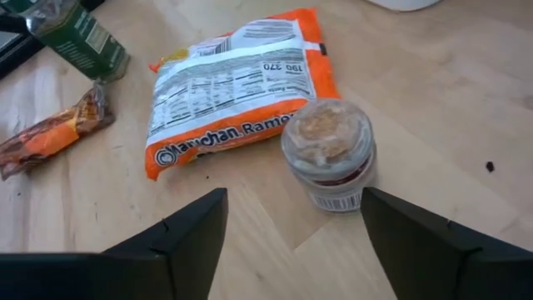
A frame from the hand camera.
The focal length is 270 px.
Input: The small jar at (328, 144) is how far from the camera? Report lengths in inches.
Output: 4.2
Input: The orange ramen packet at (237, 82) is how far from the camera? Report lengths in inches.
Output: 7.1
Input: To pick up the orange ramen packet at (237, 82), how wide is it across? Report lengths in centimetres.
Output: 13.3
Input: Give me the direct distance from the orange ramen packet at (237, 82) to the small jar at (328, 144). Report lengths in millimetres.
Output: 97
